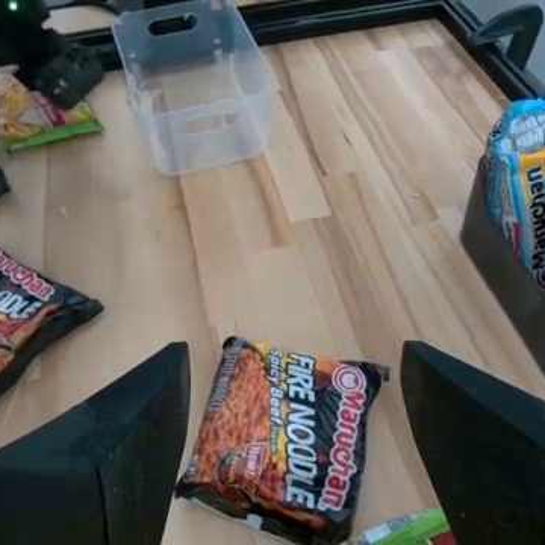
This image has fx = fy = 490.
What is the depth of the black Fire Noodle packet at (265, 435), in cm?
31.8
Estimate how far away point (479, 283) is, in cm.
42.0
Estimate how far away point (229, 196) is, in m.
0.491
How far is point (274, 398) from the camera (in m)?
0.329
